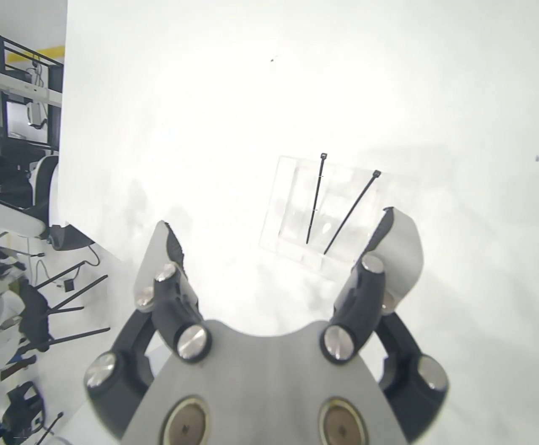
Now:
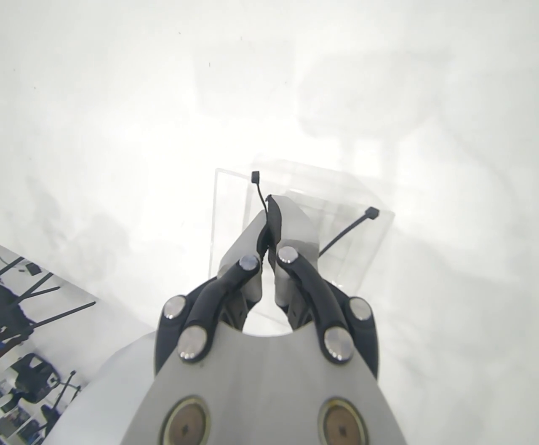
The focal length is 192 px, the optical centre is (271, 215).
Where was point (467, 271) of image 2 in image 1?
[464, 239]
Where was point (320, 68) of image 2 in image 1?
[347, 107]
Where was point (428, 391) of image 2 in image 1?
[453, 374]
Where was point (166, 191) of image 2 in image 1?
[234, 185]
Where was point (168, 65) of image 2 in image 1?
[255, 109]
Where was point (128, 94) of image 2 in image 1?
[225, 125]
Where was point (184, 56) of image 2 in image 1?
[266, 104]
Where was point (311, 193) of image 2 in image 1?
[340, 181]
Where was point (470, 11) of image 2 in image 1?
[430, 76]
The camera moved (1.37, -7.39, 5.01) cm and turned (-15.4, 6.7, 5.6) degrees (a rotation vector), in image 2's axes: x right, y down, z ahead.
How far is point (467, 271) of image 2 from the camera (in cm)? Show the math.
Match in image 1: (464, 239)
Lens distortion: small
With the camera's turn undone = (464, 239) rotated by (15.4, -6.7, -5.6) degrees = (425, 171)
Disparity in y = 171 − 271 = -100 px
Pixels from centre = 171 − 215 = -44 px
Depth = (focal length × move down − pixels from centre × move ahead) ÷ disparity = (192 × (-7.39) − (-44) × 5.01) ÷ (-100) = (-1418.88 − (-220.44)) ÷ (-100) = -1198.44 ÷ (-100) = 12.0 cm
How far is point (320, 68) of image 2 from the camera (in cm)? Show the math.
Match in image 1: (347, 107)
Lens distortion: small
With the camera's turn undone = (347, 107) rotated by (15.4, -6.7, -5.6) degrees = (320, 24)
Disparity in y = 24 − 68 = -44 px
Pixels from centre = 24 − 215 = -191 px
Depth = (focal length × move down − pixels from centre × move ahead) ÷ disparity = (192 × (-7.39) − (-191) × 5.01) ÷ (-44) = (-1418.88 − (-956.91)) ÷ (-44) = -461.97 ÷ (-44) = 10.5 cm
